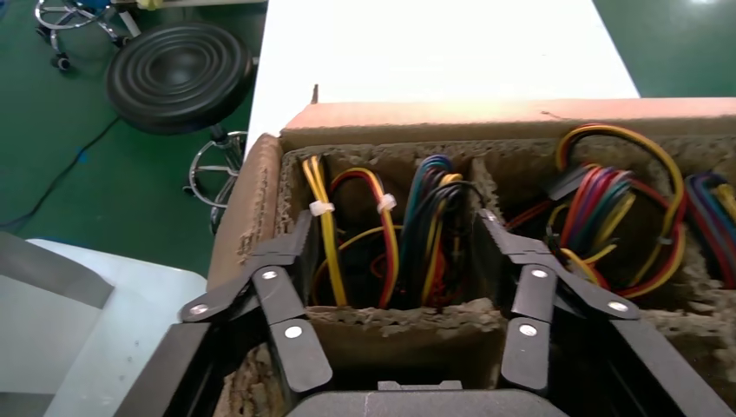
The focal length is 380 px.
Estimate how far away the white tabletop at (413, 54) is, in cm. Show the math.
Actual size ≈ 61.7 cm
Edges: (258, 76), (605, 27)
Apparent size = √((605 - 258)² + (76 - 27)²) = 350 px
Distance from the camera = focal length · actual size / apparent size = 380 · 61.7 / 350 = 67.0 cm
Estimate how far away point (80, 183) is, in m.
1.340
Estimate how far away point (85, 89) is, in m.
1.550
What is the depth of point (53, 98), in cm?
153.4
